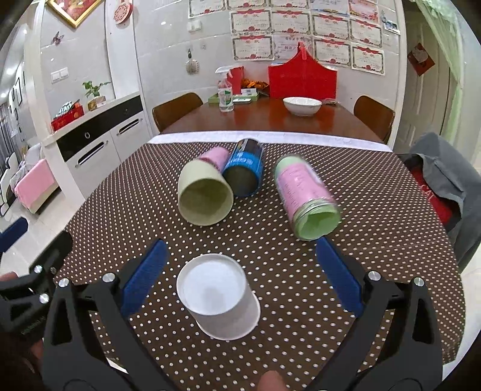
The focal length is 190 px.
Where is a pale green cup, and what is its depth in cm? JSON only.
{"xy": [204, 197], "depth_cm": 30.4}
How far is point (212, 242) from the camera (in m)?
0.255
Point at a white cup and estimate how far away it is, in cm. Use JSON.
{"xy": [218, 296], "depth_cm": 11.2}
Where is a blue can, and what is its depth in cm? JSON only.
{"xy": [245, 174], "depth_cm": 30.1}
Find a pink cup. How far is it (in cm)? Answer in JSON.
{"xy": [215, 158], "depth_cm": 32.9}
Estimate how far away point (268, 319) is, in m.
0.161
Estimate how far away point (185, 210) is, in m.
0.261
